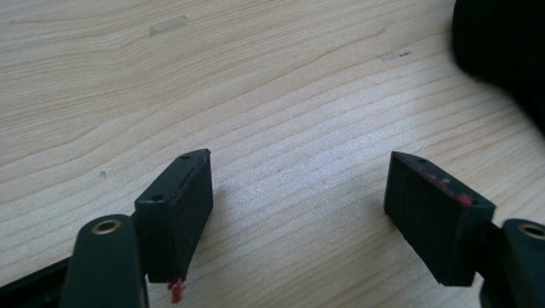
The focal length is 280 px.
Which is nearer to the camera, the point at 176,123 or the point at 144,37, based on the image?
the point at 176,123

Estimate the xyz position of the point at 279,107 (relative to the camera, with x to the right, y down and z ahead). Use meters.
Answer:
(0.003, -0.022, 0.130)

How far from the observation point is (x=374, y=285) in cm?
9.4

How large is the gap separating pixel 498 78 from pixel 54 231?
0.684 ft

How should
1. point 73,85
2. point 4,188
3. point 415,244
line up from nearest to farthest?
point 415,244 → point 4,188 → point 73,85

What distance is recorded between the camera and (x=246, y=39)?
0.501ft

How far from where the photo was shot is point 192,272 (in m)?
0.096

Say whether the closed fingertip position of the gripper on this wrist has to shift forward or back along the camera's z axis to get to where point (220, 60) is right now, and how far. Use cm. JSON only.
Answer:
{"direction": "forward", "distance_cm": 3.1}

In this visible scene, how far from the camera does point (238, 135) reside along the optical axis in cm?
12.3

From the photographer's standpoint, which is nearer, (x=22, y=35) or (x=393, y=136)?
(x=393, y=136)

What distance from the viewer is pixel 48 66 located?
0.462ft

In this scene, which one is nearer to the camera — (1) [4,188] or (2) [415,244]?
(2) [415,244]

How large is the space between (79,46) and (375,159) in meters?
0.162

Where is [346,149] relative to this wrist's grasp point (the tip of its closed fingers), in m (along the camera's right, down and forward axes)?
(0.022, -0.009, 0.006)

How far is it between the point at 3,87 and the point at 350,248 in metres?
0.174

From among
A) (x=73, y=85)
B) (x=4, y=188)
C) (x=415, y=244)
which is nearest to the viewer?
(x=415, y=244)

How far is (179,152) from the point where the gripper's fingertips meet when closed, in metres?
0.050

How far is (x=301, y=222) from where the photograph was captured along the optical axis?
0.105 metres

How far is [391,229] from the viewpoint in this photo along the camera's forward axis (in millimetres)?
104

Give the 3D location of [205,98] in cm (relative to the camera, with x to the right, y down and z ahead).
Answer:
(-3.2, -2.7, 13.2)

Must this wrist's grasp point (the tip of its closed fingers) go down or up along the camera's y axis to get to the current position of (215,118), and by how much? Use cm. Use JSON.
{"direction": "up", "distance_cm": 2.4}

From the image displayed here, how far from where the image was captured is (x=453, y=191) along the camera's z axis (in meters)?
0.067

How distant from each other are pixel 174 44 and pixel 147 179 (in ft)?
0.260

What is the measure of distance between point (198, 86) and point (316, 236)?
0.089m

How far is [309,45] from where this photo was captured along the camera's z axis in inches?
5.93

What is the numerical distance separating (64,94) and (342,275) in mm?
146

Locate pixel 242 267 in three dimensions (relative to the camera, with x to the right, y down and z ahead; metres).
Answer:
(-0.011, 0.039, 0.097)
